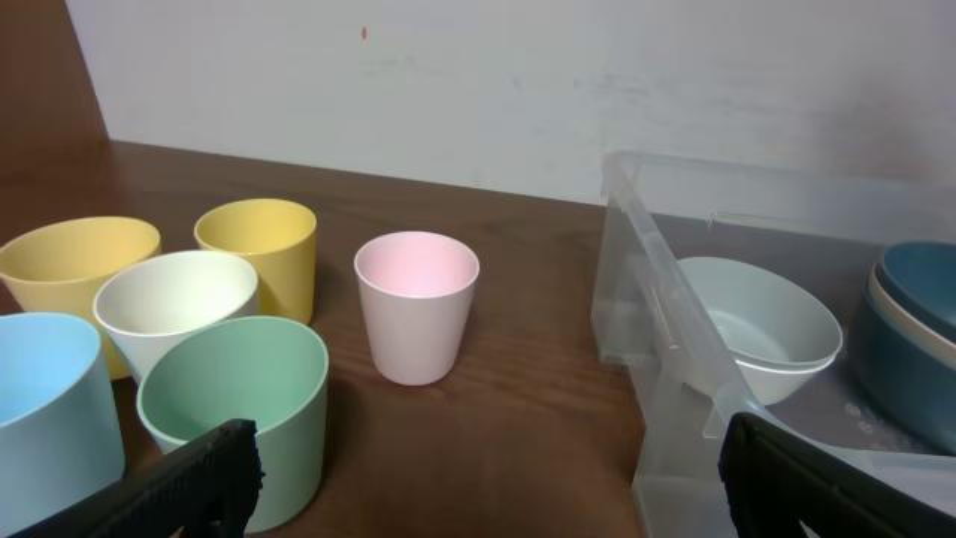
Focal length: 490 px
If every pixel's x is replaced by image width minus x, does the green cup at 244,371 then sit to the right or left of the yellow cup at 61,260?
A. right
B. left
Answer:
B
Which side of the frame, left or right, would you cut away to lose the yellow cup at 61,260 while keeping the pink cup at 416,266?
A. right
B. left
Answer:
B
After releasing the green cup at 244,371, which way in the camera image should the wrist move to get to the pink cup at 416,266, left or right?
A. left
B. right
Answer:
B
